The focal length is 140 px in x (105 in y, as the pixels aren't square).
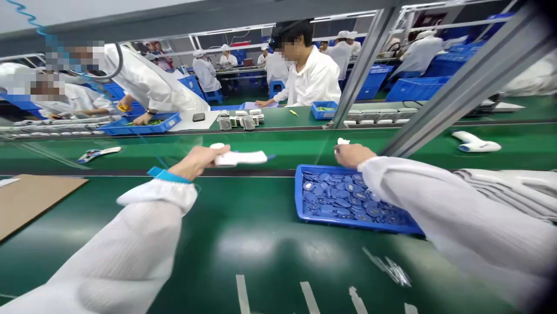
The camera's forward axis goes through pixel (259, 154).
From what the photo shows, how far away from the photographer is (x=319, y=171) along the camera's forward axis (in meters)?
0.384

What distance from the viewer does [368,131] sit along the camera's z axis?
68.4 centimetres

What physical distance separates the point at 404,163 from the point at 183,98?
1225mm

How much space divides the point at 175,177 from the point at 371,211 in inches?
16.43

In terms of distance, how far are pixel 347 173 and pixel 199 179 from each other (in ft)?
1.453

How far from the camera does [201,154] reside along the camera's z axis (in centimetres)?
29.3

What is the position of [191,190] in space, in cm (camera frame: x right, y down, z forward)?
(-13.0, 9.1, 25.8)

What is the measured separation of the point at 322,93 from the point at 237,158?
95.7cm

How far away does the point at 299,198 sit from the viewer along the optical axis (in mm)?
308

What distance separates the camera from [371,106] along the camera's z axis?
1.230 meters

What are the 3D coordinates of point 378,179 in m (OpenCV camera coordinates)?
(0.198, 0.054, 0.226)

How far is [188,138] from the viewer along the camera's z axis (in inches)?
44.47

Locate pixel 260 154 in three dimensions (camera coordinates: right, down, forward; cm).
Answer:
(0.0, -0.1, 37.9)

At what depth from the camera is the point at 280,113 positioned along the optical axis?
156.7cm

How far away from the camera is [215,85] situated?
313.6 centimetres

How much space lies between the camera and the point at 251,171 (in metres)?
0.626
